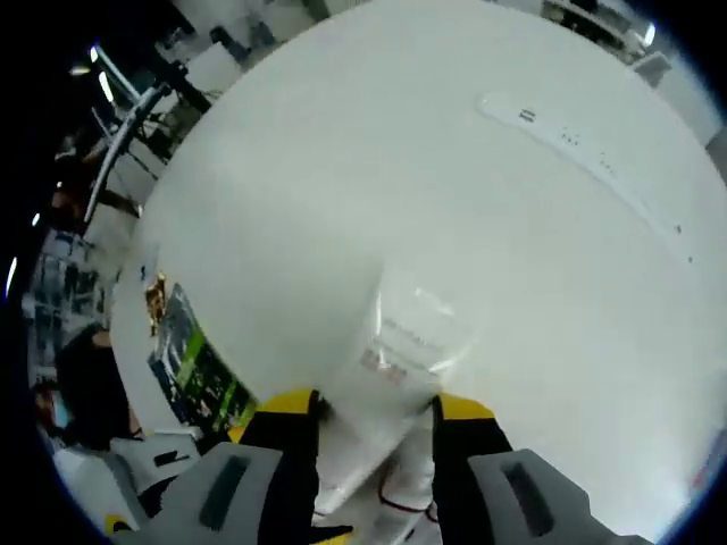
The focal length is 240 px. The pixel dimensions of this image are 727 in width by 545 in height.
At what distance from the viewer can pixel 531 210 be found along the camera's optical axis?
127 mm

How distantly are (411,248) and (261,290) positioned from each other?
0.108m

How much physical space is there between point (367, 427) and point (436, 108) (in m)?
0.232

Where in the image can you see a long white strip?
(568, 139)

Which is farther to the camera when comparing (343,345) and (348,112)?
(348,112)

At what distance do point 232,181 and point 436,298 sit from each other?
0.718 feet

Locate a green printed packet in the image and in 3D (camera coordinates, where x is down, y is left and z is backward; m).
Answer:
[195,354], at (0.064, 0.161, -0.163)

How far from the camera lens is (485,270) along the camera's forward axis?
12.8 cm

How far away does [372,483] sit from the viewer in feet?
0.351

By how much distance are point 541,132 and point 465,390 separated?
20.3 cm

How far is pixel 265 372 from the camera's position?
146 mm

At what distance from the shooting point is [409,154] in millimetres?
153

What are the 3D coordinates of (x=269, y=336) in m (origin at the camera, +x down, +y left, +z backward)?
(0.036, 0.073, -0.150)

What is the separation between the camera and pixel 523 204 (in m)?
0.129

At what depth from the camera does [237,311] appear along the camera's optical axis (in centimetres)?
16.1

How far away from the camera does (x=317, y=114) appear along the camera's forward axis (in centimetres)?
18.5

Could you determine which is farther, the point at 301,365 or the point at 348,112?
the point at 348,112

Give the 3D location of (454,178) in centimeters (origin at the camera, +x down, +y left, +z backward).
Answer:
(-6.9, -5.1, -14.2)

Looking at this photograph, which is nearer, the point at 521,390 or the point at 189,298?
the point at 521,390
